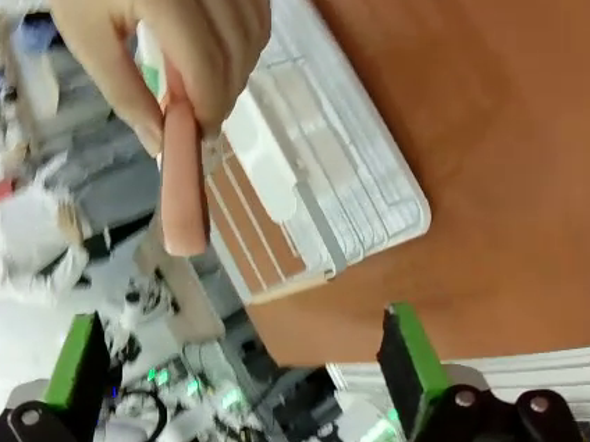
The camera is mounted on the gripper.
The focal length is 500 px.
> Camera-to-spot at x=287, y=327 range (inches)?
42.4 in
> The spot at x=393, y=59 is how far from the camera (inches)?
20.6 in
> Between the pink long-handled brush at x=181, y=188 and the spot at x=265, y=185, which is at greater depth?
The spot at x=265, y=185
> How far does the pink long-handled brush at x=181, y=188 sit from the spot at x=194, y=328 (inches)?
91.7 in
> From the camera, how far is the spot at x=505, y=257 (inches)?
19.8 in
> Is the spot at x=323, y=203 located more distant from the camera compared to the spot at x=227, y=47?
Yep
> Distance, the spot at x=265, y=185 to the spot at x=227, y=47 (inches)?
12.0 in
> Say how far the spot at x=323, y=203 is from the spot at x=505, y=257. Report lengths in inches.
8.0 in
